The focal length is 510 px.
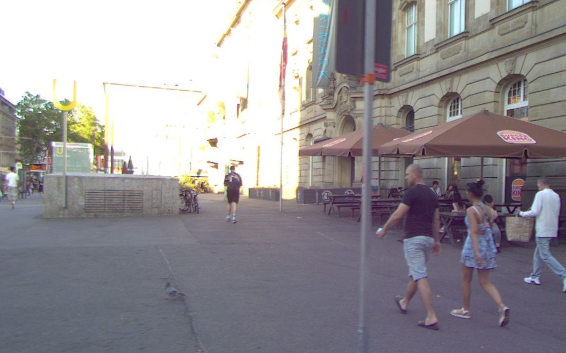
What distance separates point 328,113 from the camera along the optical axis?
3200cm

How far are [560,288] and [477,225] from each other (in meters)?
2.86

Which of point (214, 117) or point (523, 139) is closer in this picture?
point (523, 139)

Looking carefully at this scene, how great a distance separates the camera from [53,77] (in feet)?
59.4

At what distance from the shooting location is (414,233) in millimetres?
5436

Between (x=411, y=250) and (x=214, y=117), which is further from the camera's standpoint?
(x=214, y=117)

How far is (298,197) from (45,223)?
46.9 feet

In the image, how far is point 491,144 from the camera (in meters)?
11.8

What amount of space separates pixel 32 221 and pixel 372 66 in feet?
46.3

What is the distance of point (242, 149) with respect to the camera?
48.9m

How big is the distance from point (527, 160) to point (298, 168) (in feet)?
82.0

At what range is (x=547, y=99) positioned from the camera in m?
16.1

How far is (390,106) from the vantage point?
2642 centimetres

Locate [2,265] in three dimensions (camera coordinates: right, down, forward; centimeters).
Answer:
(-417, 130, 816)

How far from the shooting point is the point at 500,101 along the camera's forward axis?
18.8 metres

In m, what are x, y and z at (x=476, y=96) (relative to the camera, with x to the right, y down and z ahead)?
(7.63, -3.04, 19.58)

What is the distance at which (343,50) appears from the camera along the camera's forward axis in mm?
3126

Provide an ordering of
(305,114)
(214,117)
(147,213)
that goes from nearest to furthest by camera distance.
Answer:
1. (147,213)
2. (305,114)
3. (214,117)

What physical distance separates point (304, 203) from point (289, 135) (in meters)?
21.1

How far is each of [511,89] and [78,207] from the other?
52.7 feet

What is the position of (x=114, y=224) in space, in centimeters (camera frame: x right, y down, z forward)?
(-448, 127, 1435)

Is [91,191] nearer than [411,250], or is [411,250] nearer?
[411,250]

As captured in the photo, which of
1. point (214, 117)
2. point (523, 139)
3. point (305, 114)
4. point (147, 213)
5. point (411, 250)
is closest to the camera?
point (411, 250)
